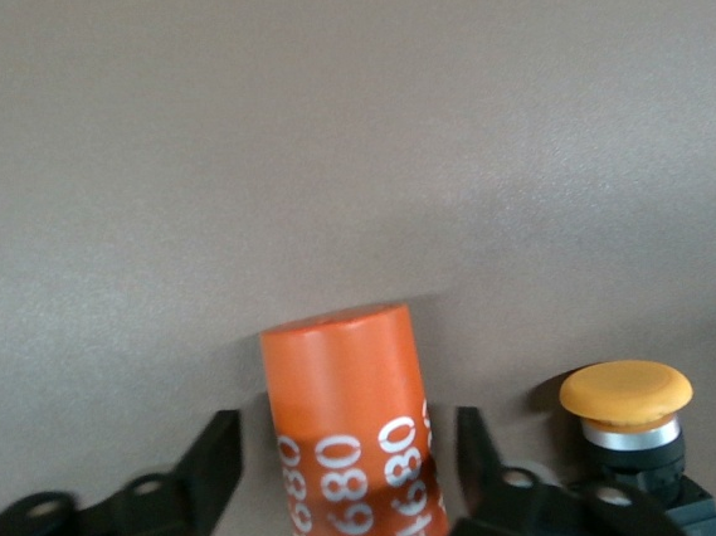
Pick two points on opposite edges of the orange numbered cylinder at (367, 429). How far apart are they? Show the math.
Physical size ≈ 4.4 cm
Edge pixels: (279, 445), (429, 419)
Apparent size = sqrt((429 - 279)^2 + (445 - 419)^2) = 152 px
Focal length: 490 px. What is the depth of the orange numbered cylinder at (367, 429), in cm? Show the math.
Depth = focal length * physical size / apparent size = 490 * 4.4 / 152 = 14.2 cm
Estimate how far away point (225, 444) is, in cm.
14.2
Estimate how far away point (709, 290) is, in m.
0.179
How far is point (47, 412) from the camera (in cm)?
16.2
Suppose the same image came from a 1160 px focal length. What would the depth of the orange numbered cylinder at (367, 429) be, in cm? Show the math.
Depth = focal length * physical size / apparent size = 1160 * 4.4 / 152 = 33.6 cm
